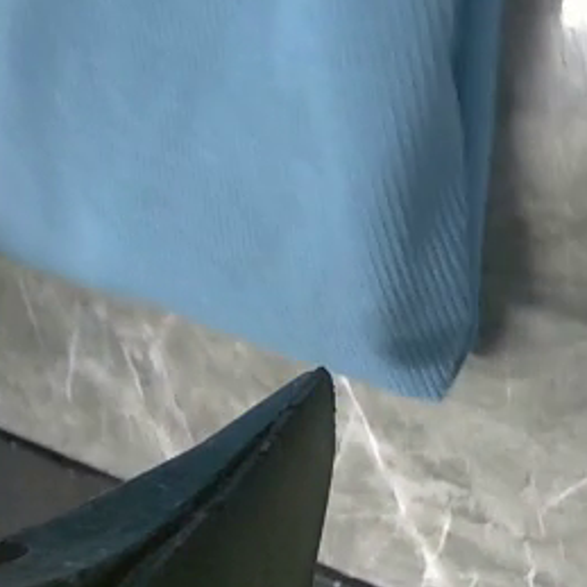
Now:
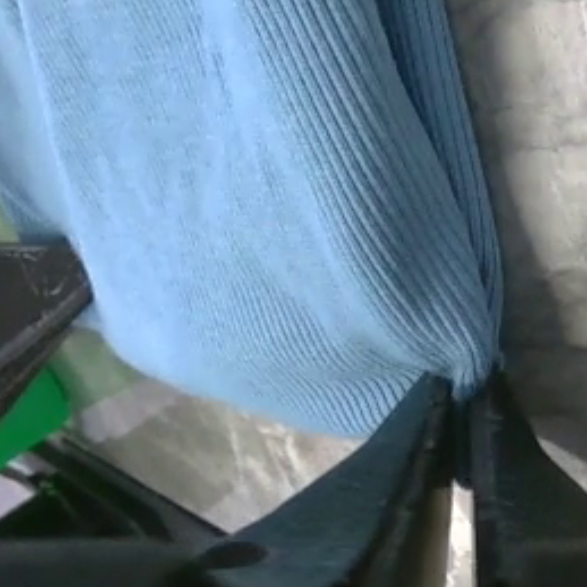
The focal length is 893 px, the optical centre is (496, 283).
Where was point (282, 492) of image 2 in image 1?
[125, 395]
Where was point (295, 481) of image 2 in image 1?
[149, 383]
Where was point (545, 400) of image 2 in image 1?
[491, 316]
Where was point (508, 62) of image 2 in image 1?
[545, 41]
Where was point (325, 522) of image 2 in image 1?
on the gripper
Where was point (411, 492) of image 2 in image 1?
on the gripper
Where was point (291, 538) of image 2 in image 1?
on the gripper
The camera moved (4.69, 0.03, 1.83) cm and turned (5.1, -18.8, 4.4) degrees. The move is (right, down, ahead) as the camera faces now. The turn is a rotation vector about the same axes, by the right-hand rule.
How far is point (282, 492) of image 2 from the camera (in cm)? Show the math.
Match in image 1: (125, 395)
Lens distortion: small
Without the rotation = (125, 395) rotated by (-5.1, 18.8, -4.4) degrees = (446, 482)
Parallax in x = 446 - 282 = 164 px
Pixels from centre = 446 - 496 = -50 px
Depth = (focal length * move right - pixels from centre * move ahead) / parallax = (893 * 4.69 - (-50) * 1.83) / 164 = (4188.17 - (-91.5)) / 164 = 4279.67 / 164 = 26.1 cm
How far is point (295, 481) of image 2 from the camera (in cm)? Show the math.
Match in image 1: (149, 383)
Lens distortion: small
Without the rotation = (149, 383) rotated by (-5.1, 18.8, -4.4) degrees = (466, 470)
Parallax in x = 466 - 295 = 171 px
Pixels from centre = 466 - 496 = -30 px
Depth = (focal length * move right - pixels from centre * move ahead) / parallax = (893 * 4.69 - (-30) * 1.83) / 171 = (4188.17 - (-54.9)) / 171 = 4243.07 / 171 = 24.8 cm
